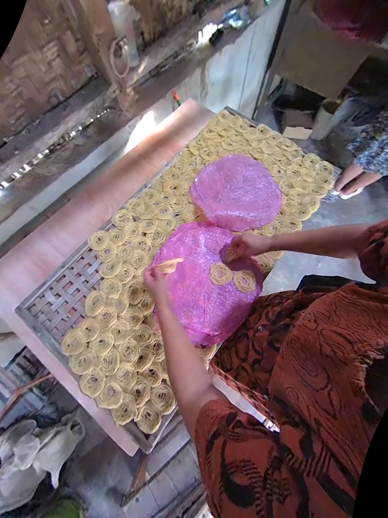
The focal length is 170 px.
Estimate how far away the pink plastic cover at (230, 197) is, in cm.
67.8
